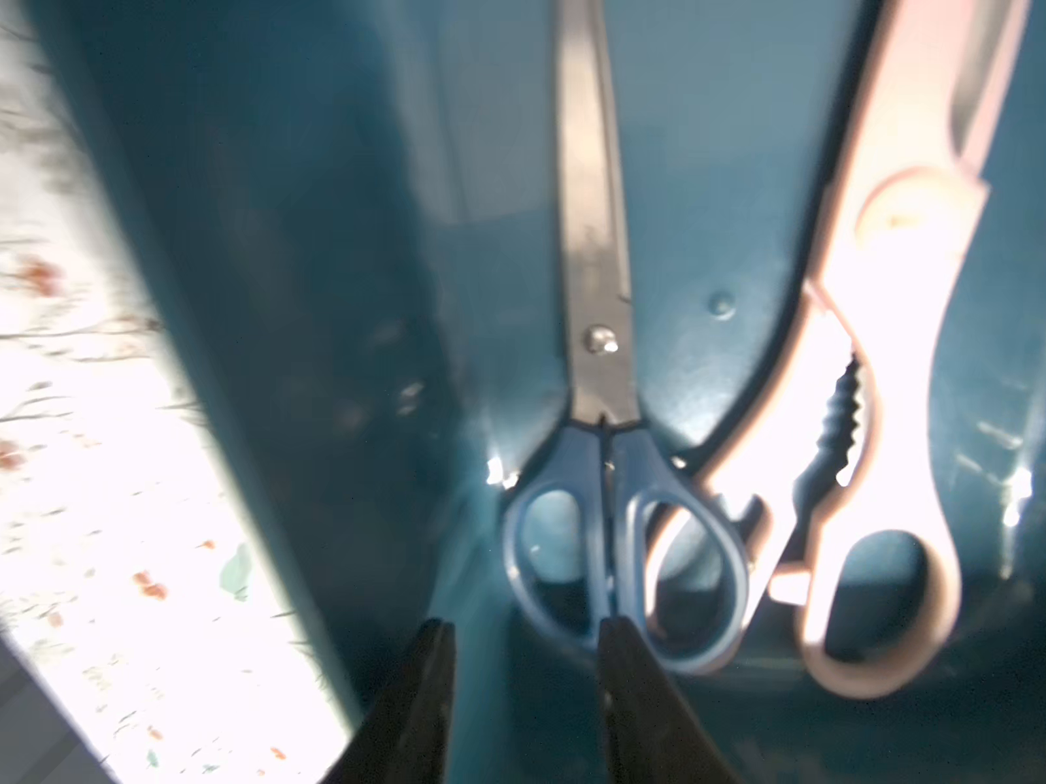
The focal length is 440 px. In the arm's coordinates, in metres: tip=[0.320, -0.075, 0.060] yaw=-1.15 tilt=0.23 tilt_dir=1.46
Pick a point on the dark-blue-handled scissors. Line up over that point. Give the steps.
Dark-blue-handled scissors: pixel (606, 464)
Going straight down, the gripper lands at: (548, 511)
Gap right in the picture ≈ 0.017 m
Gap up in the picture ≈ 0.020 m
Picture right, in the arm's axes = (cos(yaw), sin(yaw)) = (cos(-1.15), sin(-1.15)) = (0.408, -0.913)
Picture up, in the arm's axes = (-sin(yaw), cos(yaw)) = (0.913, 0.408)
Move = gap right × picture right + gap up × picture up = 0.017 × (0.408, -0.913) + 0.020 × (0.913, 0.408) = (0.025, -0.007) m
New position = tip + move = (0.320, -0.075) + (0.025, -0.007) = (0.345, -0.082) m
Distance to move = √(0.025² + (-0.007)²) = 0.026 m
Lined up to begin with (within 0.02 m)? 0.026 ≥ 0.02, so no
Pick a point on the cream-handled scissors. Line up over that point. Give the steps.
Cream-handled scissors: pixel (907, 194)
Going straight down, the gripper lands at: (548, 511)
Gap right in the picture ≈ 0.069 m
Gap up in the picture ≈ 0.084 m
Picture right, in the arm's axes = (cos(yaw), sin(yaw)) = (cos(-1.15), sin(-1.15)) = (0.408, -0.913)
Picture up, in the arm's axes = (-sin(yaw), cos(yaw)) = (0.913, 0.408)
Move = gap right × picture right + gap up × picture up = 0.069 × (0.408, -0.913) + 0.084 × (0.913, 0.408) = (0.105, -0.029) m
New position = tip + move = (0.320, -0.075) + (0.105, -0.029) = (0.425, -0.104) m
Distance to move = √(0.105² + (-0.029)²) = 0.109 m
Lined up to begin with (within 0.02 m)? 0.109 ≥ 0.02, so no
